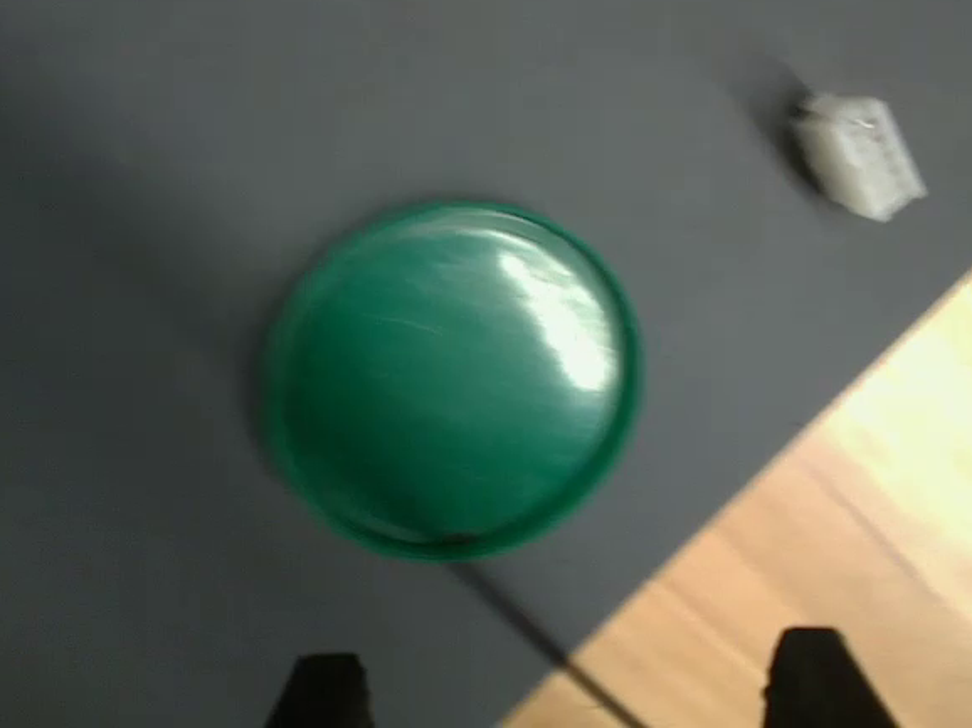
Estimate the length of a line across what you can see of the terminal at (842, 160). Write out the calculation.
Physical size ~ 2.3 cm
Edges: (811, 176), (900, 131)
Size in the image = sqrt((900 - 811)**2 + (176 - 131)**2) = 100 px
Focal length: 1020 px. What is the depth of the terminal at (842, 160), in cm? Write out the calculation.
Depth = focal length * physical size / size in the image = 1020 * 2.3 / 100 = 23.5 cm
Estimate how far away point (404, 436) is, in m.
0.240
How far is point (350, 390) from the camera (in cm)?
23.5
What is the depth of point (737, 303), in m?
0.252
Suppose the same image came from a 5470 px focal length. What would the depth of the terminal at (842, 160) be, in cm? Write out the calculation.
Depth = focal length * physical size / size in the image = 5470 * 2.3 / 100 = 125.8 cm
